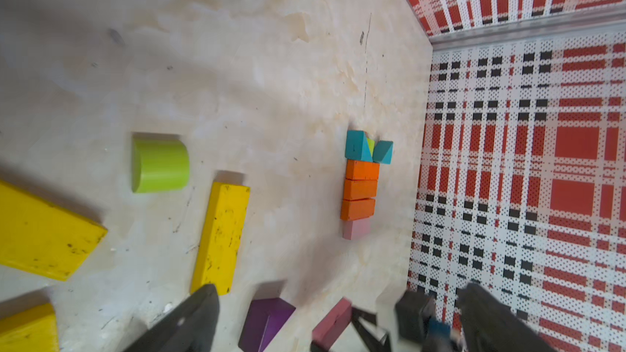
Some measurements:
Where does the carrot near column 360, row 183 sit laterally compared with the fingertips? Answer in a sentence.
It's 35 millimeters to the right.

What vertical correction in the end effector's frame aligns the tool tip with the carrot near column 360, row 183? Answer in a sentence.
It's 126 millimeters down.

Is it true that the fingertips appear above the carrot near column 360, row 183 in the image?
No.

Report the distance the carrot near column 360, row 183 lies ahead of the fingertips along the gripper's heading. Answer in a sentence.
I'd say 273 millimeters.

